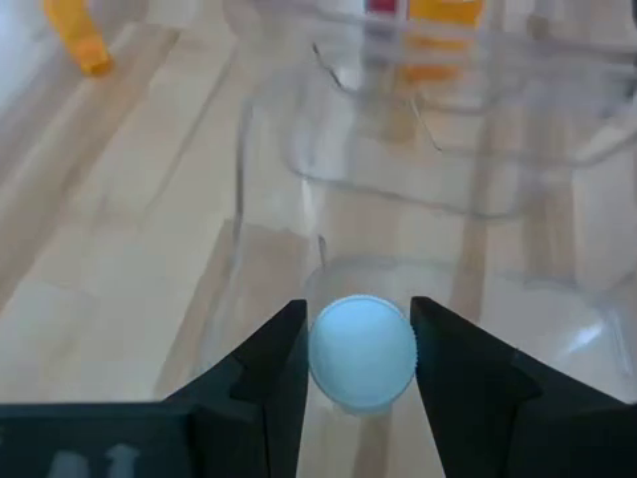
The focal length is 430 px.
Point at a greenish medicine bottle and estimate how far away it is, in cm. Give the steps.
Position in the image: (362, 348)
Endpoints: (362, 295), (362, 414)
Apparent size = 414 - 295 = 119 px
True size ≈ 2.6 cm
Distance from the camera = focal length × true size / apparent size = 430 × 2.6 / 119 = 9.4 cm
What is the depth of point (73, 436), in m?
0.04
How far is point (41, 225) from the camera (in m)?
0.23
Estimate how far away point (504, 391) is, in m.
0.06
